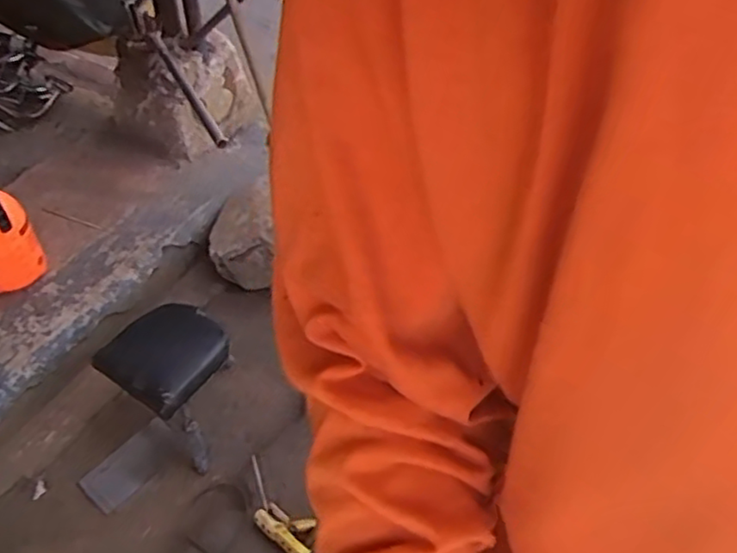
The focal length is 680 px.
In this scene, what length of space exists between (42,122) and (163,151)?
43.8 centimetres

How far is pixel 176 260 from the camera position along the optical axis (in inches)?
60.73

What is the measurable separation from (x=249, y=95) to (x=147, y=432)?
0.894 m

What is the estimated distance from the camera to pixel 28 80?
1903mm

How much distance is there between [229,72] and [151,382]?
85.8 centimetres

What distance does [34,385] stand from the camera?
4.242 feet

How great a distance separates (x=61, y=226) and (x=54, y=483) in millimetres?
598

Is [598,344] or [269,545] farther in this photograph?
[269,545]

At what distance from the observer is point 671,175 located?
14.6 cm

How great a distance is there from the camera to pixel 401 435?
311 mm

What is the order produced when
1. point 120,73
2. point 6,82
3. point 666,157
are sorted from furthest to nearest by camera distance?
point 6,82 → point 120,73 → point 666,157

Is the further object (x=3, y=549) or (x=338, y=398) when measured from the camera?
(x=3, y=549)

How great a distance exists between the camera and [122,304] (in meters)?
1.436

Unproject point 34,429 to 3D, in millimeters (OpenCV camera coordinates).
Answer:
(-661, 303, 1313)

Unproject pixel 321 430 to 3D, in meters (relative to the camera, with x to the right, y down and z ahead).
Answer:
(-0.023, 0.073, 0.325)

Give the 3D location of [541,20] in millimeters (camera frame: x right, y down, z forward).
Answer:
(43, -63, 172)

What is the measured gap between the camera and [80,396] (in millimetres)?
1377

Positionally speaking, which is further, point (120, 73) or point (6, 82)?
point (6, 82)

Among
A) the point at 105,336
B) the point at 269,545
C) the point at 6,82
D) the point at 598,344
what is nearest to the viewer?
the point at 598,344

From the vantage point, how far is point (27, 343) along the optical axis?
4.335 feet

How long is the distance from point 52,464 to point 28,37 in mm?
1340

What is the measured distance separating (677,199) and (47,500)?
1.379m

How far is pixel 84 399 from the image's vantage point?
1.378 m
